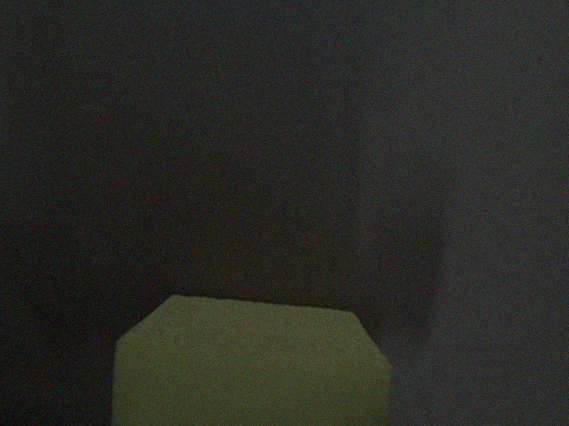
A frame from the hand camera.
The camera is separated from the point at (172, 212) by 16.7 centimetres.
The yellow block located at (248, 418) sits 10.6 centimetres from the camera.
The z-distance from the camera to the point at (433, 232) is 16.5 centimetres.
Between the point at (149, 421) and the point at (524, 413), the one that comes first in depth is the point at (149, 421).
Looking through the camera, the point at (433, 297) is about 16.7 centimetres away.
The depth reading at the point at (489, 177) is 16.2 centimetres.
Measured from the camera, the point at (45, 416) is 17.8 centimetres away.
